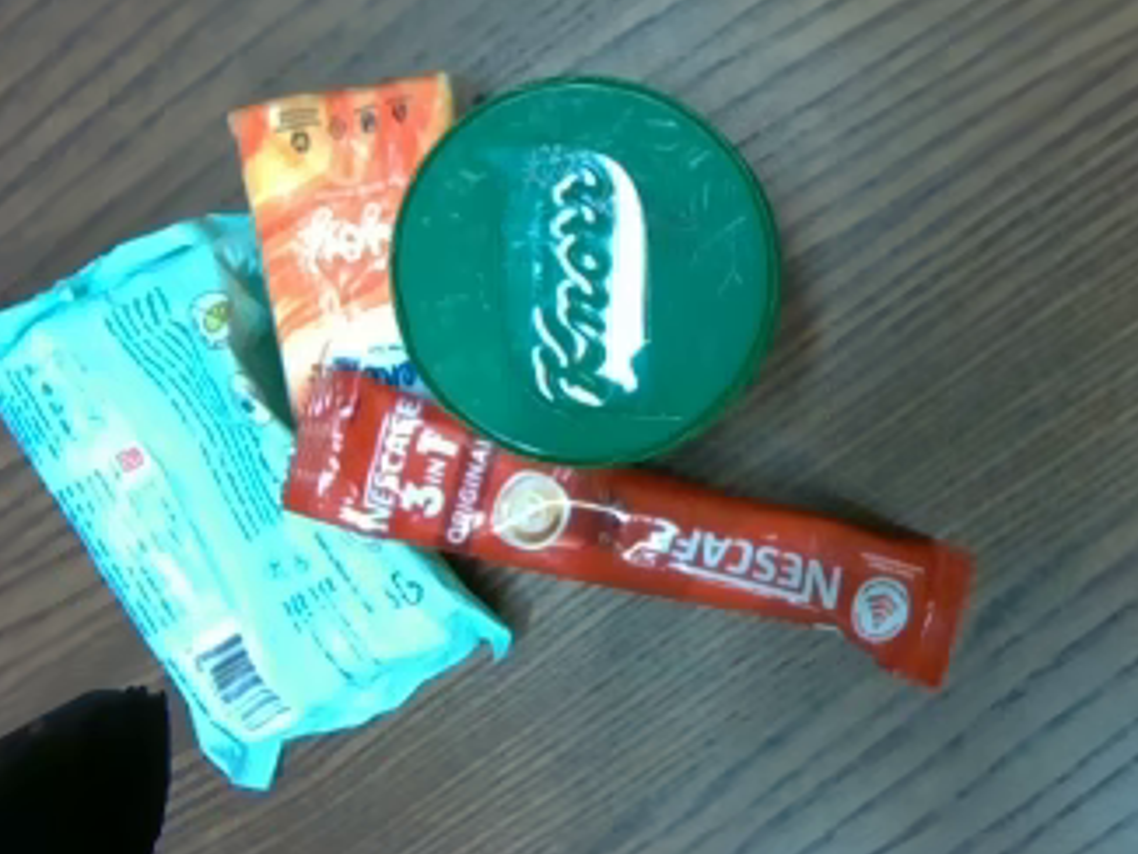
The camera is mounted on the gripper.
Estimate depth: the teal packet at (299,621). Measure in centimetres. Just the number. 26.0
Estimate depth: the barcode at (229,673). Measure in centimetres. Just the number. 26.3
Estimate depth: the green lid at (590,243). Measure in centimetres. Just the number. 19.0
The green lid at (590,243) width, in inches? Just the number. 2.6
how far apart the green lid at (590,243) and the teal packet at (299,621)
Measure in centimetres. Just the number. 13.0
